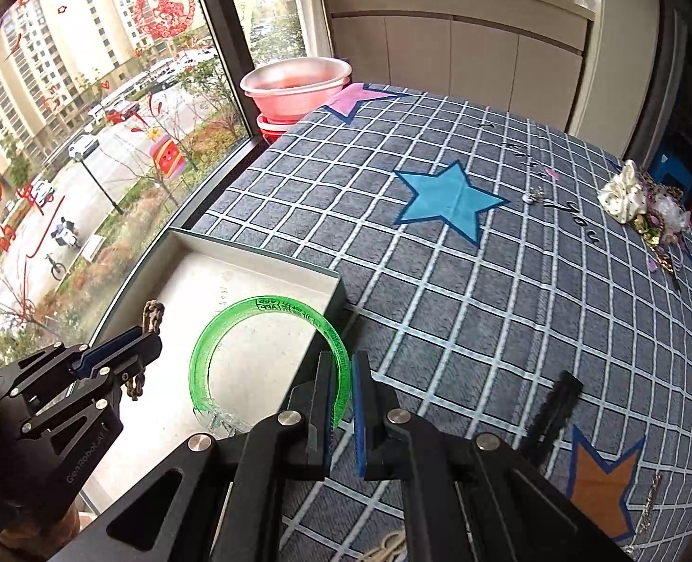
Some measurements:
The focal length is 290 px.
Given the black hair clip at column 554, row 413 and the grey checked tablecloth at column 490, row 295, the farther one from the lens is the grey checked tablecloth.
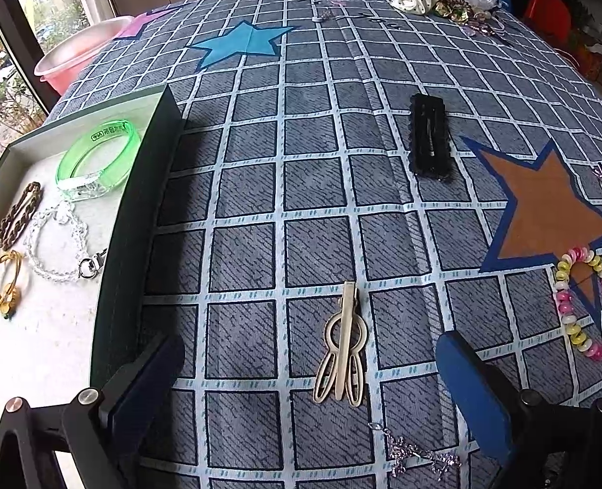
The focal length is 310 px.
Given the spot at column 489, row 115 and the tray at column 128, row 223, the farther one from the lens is the spot at column 489, row 115.
